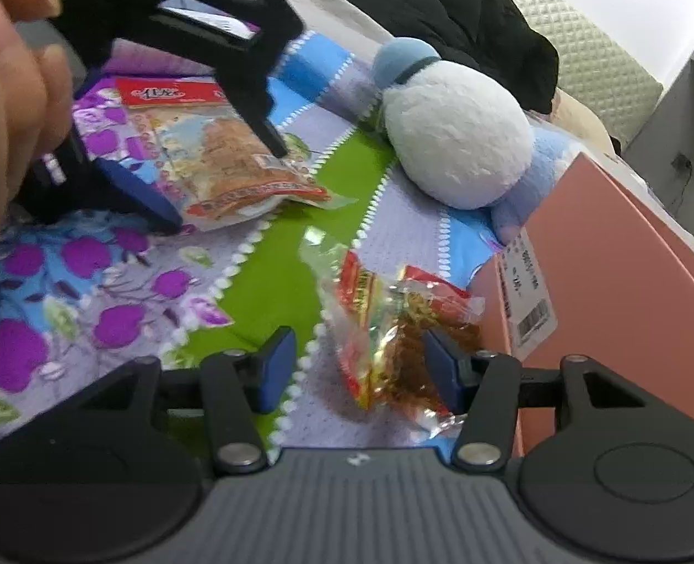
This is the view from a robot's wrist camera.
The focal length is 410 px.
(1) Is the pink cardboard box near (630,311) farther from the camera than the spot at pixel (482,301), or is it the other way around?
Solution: the spot at pixel (482,301)
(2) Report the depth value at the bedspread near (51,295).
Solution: 12.9 cm
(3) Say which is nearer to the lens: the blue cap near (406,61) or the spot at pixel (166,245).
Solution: the spot at pixel (166,245)
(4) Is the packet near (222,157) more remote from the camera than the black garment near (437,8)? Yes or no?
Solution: no
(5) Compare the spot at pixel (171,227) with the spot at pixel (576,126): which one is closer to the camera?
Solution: the spot at pixel (171,227)
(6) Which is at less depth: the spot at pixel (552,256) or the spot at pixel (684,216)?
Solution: the spot at pixel (552,256)
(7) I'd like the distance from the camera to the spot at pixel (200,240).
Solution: 19.5 cm
